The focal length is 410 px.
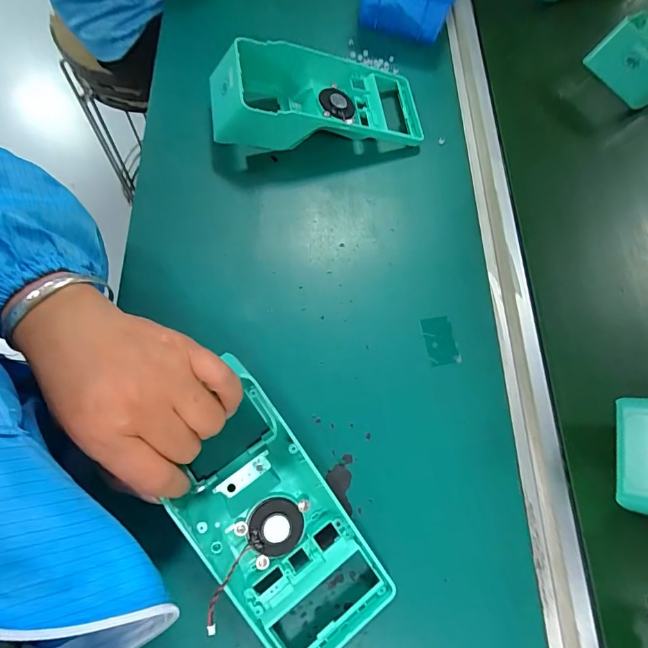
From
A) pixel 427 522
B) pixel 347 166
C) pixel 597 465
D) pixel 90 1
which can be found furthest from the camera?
pixel 90 1

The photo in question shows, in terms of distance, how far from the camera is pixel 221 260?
0.34 metres

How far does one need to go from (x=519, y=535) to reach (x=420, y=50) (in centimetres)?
46.3

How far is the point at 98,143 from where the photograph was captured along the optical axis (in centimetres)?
87.7

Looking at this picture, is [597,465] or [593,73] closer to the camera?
[597,465]

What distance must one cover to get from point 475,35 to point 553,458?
0.43 meters

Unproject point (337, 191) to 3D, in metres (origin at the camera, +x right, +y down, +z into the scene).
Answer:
(0.012, -0.118, 0.364)

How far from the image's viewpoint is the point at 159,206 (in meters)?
0.36

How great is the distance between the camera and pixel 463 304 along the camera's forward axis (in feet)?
1.11

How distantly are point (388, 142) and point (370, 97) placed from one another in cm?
4.4

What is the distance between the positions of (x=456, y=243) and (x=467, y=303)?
0.06 metres

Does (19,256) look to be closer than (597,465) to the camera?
Yes

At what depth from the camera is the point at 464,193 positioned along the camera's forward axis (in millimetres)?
374

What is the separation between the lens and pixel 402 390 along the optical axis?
31.0 centimetres

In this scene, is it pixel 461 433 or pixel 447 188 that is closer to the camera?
pixel 461 433

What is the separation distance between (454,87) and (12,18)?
0.83m

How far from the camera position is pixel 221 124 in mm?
341

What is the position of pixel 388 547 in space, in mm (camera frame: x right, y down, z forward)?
(43, 149, 275)

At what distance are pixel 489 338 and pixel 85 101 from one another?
0.86 metres

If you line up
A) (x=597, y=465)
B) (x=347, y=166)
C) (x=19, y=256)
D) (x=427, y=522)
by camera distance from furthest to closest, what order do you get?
1. (x=347, y=166)
2. (x=597, y=465)
3. (x=427, y=522)
4. (x=19, y=256)

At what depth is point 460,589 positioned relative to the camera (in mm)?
268

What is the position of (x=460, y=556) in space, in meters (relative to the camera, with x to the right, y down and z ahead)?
(0.091, 0.155, 0.274)

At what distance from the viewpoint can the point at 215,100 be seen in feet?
1.12
